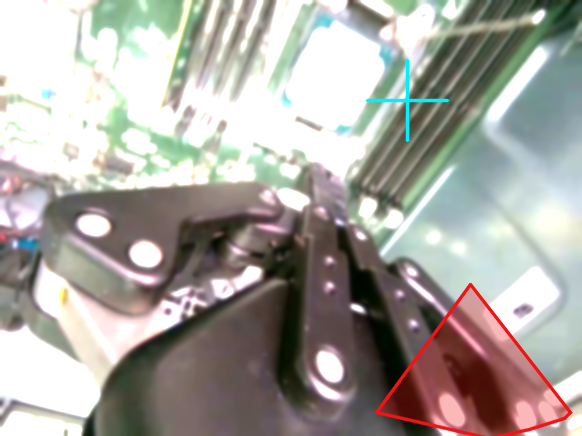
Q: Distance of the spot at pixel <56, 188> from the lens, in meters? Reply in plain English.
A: Around 0.257 meters.
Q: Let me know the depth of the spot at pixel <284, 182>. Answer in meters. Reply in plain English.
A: Close to 0.243 meters.
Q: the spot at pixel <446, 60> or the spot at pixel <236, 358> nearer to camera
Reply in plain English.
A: The spot at pixel <236, 358> sits closer.
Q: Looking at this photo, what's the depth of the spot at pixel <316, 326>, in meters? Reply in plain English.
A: Approximately 0.069 meters.
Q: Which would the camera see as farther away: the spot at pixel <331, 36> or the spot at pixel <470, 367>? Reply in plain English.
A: I'd go with the spot at pixel <331, 36>.
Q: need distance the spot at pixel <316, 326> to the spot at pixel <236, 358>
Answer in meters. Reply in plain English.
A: It's about 0.016 meters.
